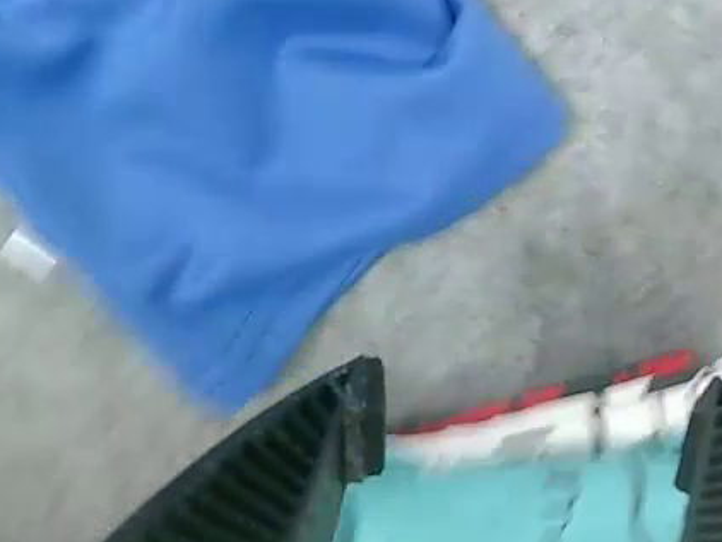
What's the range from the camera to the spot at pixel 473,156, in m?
The camera is 0.257m from the spot at pixel 473,156.
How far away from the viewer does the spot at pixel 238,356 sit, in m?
That's 0.266m.
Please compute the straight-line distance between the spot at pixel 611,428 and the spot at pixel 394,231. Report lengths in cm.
I'd say 10.3cm.
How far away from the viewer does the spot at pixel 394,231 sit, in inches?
10.3in.
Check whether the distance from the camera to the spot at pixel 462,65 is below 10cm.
no
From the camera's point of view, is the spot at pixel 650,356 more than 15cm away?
yes
